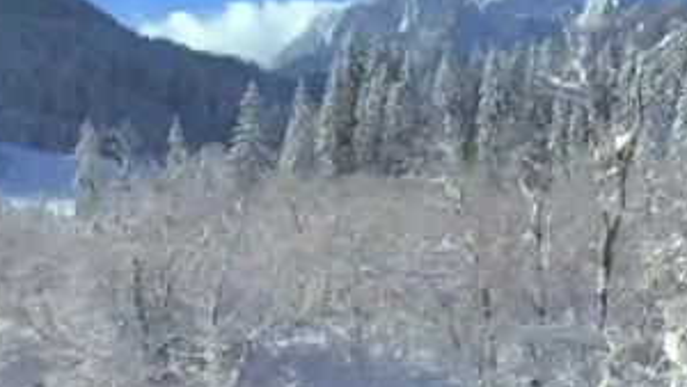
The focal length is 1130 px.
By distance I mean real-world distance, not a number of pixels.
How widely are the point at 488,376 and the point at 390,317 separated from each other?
686cm

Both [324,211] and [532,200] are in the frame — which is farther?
[324,211]

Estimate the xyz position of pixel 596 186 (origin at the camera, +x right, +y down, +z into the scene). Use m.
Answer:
(7.04, -0.21, 30.88)

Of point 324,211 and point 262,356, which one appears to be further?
point 324,211

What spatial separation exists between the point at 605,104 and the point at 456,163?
7.67 meters

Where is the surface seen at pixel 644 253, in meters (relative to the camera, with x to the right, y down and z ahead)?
(7.80, 1.53, 28.55)

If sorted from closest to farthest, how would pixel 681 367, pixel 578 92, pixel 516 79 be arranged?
1. pixel 681 367
2. pixel 578 92
3. pixel 516 79

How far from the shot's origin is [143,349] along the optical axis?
33811mm

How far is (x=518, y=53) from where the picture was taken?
7441 cm

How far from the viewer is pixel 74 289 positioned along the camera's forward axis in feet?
129

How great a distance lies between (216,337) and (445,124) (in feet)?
34.6

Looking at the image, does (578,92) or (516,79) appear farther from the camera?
(516,79)

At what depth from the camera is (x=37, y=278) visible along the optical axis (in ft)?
140

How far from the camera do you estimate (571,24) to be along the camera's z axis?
30398 mm

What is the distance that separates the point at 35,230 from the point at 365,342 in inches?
871

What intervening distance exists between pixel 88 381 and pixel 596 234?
1702 cm

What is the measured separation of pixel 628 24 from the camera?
3093cm

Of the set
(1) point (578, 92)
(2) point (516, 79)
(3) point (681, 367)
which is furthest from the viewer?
(2) point (516, 79)

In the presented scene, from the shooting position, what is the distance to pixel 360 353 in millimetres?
36887

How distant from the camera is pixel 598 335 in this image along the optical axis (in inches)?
1085

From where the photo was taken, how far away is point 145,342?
113 ft

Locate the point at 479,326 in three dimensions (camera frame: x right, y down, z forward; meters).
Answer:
(4.35, 4.26, 35.75)

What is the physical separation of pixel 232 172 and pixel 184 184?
1469 cm
